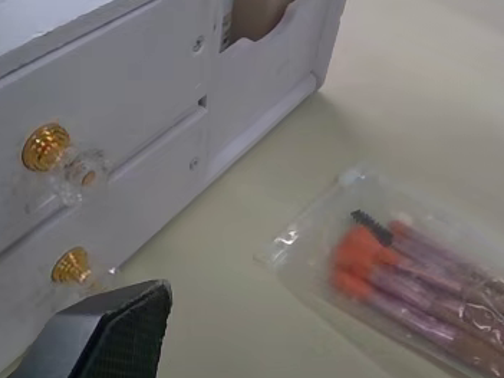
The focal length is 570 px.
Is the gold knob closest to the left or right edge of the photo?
left
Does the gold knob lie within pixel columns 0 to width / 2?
yes
